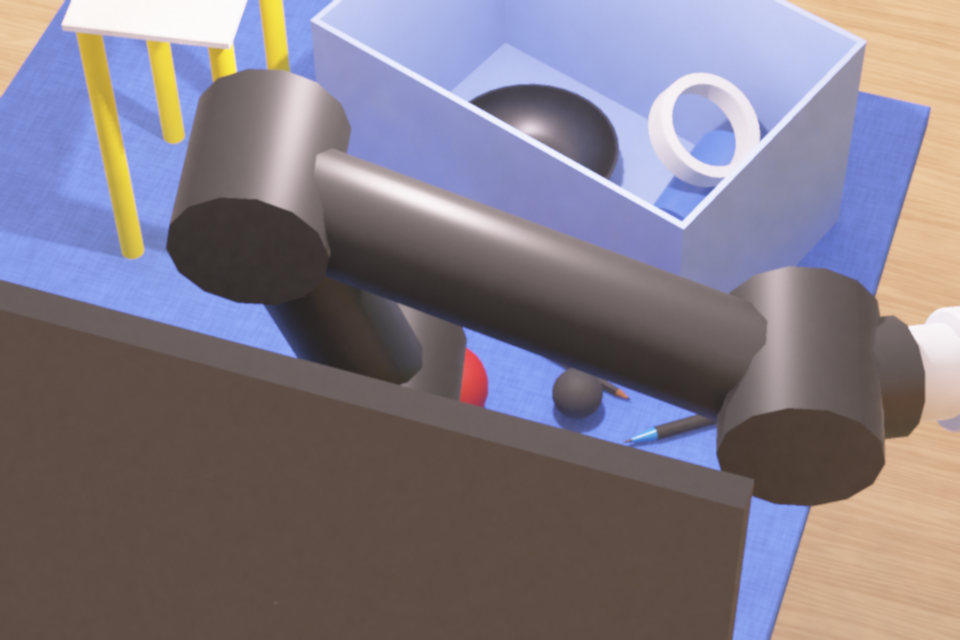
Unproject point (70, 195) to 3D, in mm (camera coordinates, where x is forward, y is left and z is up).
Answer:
(2088, 373, 113)

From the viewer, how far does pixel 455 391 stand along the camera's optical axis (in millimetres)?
1696

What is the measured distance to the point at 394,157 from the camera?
1.963 m

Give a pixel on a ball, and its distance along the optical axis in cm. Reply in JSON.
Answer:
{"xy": [577, 394], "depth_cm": 188.7}

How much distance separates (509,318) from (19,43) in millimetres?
2018

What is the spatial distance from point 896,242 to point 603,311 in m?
1.669

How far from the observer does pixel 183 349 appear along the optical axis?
4.154ft

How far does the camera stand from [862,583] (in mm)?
2739

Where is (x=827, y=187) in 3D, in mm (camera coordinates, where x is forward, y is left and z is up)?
(1987, -301, 115)

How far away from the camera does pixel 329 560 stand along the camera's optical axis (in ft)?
4.508

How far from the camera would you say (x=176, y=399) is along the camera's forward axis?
1296 millimetres

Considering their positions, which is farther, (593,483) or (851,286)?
(851,286)

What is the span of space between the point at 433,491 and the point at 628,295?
0.264 meters

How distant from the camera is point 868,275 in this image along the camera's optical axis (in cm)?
201.3

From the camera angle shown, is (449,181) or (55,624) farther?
(449,181)

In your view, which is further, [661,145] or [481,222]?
[661,145]

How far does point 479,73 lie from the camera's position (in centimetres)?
217.5

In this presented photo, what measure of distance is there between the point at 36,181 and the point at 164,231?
138 mm
